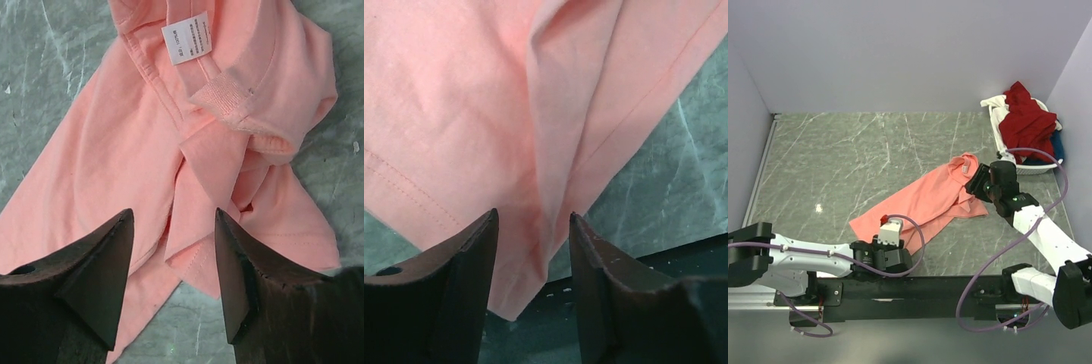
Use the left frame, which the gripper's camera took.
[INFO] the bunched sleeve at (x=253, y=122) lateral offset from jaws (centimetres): right: 4.1
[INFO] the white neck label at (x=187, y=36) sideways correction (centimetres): right: 0.7
